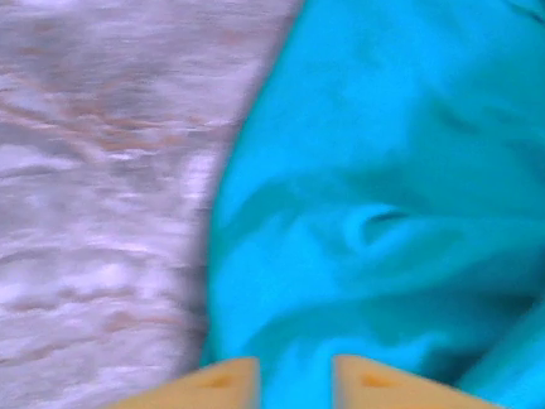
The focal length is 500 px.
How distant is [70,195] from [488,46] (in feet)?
0.851

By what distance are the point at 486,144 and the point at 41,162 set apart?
228mm

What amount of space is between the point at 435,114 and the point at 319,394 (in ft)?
0.541

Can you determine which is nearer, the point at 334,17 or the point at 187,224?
the point at 187,224

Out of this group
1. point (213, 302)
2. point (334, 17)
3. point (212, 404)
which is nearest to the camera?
point (212, 404)

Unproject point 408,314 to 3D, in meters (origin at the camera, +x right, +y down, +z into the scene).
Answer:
(0.059, 0.048, 0.215)

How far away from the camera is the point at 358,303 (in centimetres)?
21.3

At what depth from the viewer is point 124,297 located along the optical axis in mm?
197

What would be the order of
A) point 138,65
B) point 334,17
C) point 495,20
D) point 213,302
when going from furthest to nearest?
point 495,20
point 334,17
point 138,65
point 213,302

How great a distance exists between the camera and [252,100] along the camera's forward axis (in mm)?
238

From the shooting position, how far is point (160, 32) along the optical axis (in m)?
0.226

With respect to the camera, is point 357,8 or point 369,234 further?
point 357,8

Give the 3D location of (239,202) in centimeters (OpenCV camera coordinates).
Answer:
(-1.4, -0.1, 21.5)

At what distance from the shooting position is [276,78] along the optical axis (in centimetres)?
24.0

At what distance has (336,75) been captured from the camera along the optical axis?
0.248 metres

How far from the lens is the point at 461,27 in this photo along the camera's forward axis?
298 mm

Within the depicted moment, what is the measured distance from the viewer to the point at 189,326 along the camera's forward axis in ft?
0.671

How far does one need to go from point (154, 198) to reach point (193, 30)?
0.274 ft

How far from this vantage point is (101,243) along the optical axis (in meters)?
0.197

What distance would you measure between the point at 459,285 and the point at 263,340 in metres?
0.093

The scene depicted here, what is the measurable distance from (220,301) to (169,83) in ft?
0.326

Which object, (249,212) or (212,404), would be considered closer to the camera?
(212,404)

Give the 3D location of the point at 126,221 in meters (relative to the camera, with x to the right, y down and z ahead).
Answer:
(-0.059, 0.007, 0.203)
